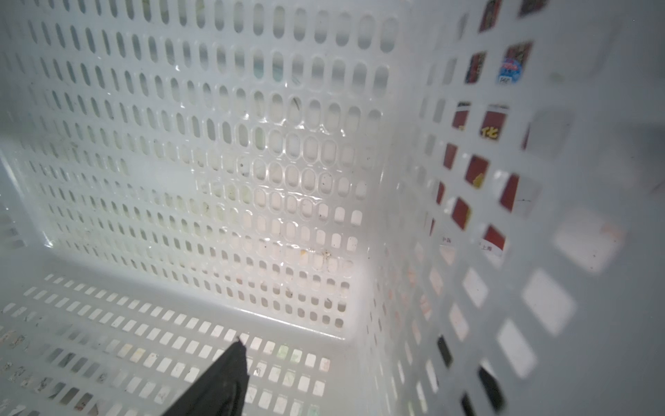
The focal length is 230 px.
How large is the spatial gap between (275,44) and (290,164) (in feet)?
0.22

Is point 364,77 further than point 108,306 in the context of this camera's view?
No

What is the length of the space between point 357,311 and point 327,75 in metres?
0.17

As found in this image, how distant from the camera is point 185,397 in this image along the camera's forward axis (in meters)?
0.07

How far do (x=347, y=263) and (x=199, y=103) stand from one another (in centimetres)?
14.9

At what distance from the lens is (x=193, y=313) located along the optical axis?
0.22 metres

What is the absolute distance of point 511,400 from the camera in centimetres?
6.1

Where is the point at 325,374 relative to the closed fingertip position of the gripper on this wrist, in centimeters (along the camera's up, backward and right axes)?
(-7.7, -10.4, -0.9)

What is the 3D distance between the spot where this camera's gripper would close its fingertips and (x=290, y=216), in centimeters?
10.1

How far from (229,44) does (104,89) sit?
10.5cm

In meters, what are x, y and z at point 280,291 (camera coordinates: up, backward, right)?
(-0.062, -0.203, -0.048)

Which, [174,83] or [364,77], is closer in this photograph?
[364,77]

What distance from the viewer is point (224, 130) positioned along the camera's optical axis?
0.534 ft

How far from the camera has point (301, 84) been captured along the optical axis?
143 millimetres

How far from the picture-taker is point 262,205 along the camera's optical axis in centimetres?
17.8

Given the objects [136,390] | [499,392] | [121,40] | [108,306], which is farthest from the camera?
[108,306]

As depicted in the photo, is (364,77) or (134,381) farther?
(134,381)

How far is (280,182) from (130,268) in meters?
0.18

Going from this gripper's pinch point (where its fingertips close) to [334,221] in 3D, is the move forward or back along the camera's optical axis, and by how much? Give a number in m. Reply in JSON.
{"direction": "forward", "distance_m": 0.077}

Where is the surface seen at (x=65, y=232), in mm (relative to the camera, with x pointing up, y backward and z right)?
(-15, -222, -257)

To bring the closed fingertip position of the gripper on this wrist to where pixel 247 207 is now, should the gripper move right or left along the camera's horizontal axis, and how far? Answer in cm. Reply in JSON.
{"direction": "left", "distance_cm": 6.9}

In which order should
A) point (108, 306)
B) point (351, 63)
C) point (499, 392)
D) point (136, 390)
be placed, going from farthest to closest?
point (108, 306) > point (136, 390) > point (351, 63) > point (499, 392)

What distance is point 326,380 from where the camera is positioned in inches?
7.80

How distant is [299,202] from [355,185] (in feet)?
0.14

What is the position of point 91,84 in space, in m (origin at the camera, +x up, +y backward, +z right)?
(0.086, -0.166, -0.173)

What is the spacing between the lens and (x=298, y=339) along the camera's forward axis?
0.689ft

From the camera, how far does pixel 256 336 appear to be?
20.9 cm
